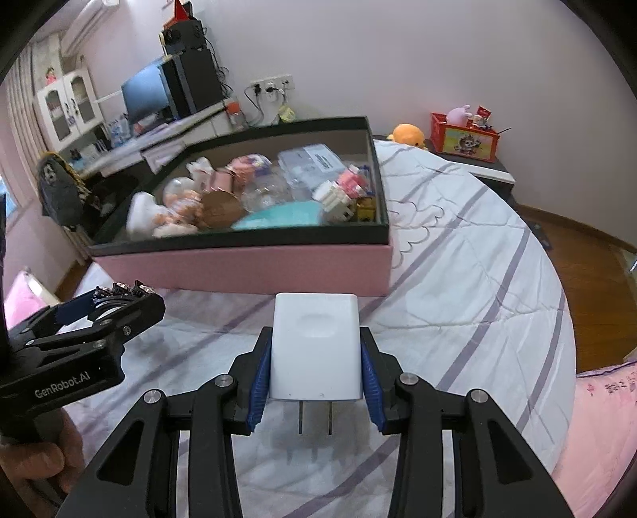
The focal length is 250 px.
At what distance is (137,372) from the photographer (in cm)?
14.1

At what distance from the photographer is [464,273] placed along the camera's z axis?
0.159 meters

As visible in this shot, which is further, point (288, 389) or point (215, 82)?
point (215, 82)

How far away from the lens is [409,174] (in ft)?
0.842

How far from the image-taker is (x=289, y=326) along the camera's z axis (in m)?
0.106

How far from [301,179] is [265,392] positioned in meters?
0.180

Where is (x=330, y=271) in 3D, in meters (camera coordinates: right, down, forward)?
(0.010, -0.001, 0.148)

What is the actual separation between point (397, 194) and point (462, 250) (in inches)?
3.68

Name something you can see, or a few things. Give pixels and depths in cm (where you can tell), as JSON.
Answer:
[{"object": "pink pillow", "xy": [605, 418]}, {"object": "red toy crate", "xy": [464, 138], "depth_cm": 85.6}, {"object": "white plug adapter", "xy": [317, 345], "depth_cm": 10.1}, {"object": "orange plush", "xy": [410, 136], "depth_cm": 88.1}]

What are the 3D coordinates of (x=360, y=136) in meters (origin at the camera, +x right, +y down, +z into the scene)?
(0.061, -0.180, 0.285)

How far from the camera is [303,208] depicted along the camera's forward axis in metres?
0.168

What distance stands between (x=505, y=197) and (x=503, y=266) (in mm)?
1074

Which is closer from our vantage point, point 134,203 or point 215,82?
point 134,203

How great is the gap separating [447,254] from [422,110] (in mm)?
1259

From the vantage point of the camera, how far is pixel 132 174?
144.0 cm

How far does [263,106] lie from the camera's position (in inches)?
45.35

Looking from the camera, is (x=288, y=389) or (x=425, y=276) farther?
(x=425, y=276)

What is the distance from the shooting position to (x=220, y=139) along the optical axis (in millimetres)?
307
